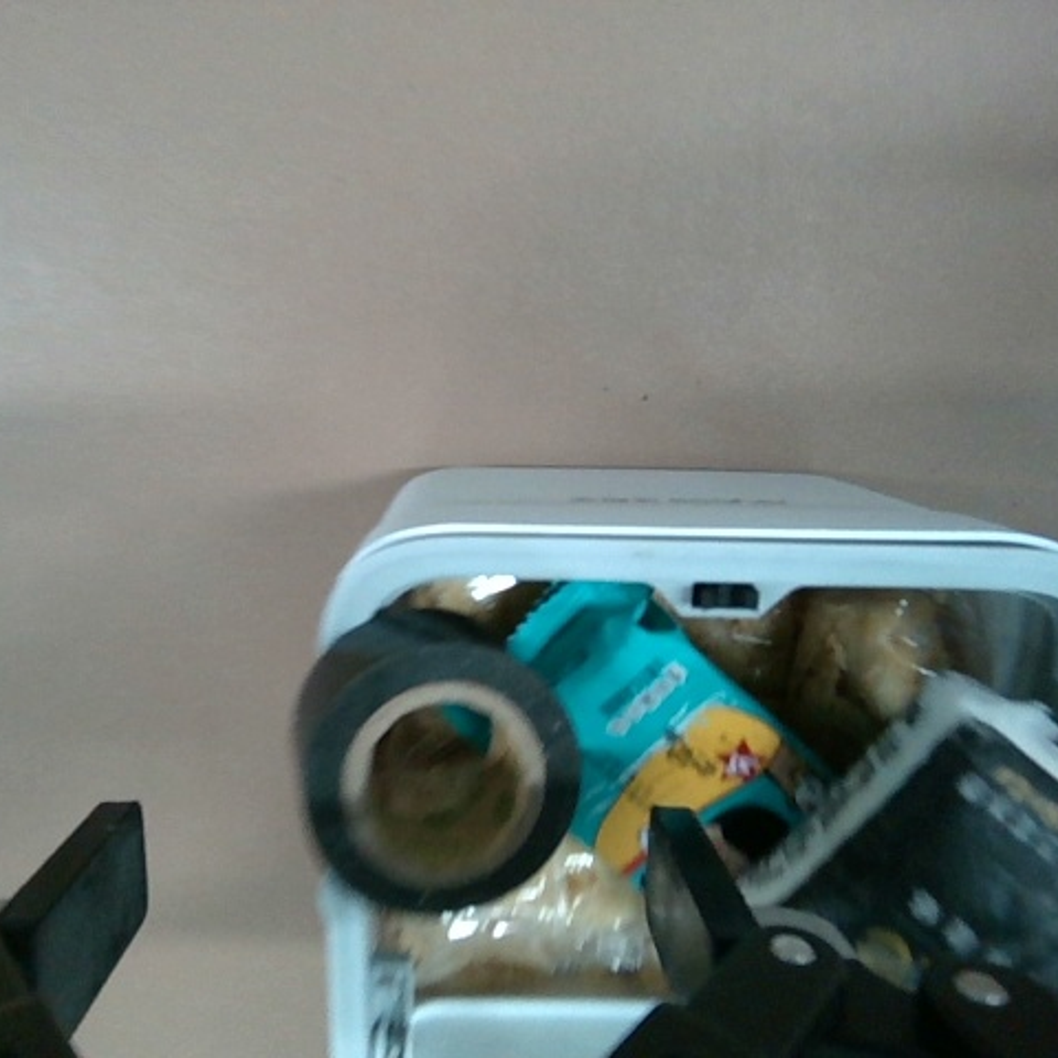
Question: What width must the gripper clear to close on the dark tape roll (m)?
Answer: 0.05 metres

